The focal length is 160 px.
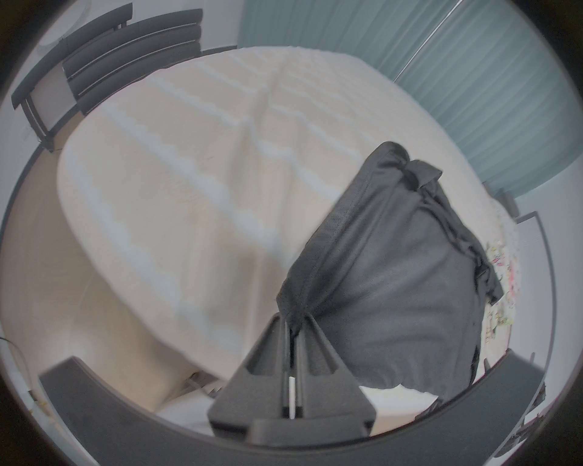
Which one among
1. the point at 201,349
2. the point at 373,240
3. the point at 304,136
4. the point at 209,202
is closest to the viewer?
the point at 201,349

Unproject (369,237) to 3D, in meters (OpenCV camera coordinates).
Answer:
(0.070, 0.004, 0.130)

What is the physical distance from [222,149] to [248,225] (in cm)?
7.8

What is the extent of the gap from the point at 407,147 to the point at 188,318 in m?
0.410

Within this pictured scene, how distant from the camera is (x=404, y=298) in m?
0.124

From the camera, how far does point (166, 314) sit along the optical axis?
79mm

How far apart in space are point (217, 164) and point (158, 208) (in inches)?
2.34

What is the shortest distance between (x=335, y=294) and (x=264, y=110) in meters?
0.205

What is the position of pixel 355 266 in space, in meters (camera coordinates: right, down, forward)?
(0.051, 0.026, 0.118)

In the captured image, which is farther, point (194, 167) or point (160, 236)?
point (194, 167)

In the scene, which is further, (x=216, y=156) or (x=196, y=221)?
(x=216, y=156)

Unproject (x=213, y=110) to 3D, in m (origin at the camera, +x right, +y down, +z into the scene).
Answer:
(-0.086, -0.136, 0.138)

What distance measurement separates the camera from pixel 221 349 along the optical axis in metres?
0.083

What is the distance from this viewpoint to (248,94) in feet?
0.522

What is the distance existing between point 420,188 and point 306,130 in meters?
0.174

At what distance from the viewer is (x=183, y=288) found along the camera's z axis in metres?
0.086

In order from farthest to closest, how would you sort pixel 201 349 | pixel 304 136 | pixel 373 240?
pixel 304 136 → pixel 373 240 → pixel 201 349

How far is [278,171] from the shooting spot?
13.3cm

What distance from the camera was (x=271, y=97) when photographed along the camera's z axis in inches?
6.68

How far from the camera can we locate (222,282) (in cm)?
9.3

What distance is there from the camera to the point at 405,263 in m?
0.134

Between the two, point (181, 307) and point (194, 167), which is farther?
point (194, 167)

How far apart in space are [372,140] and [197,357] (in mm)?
318
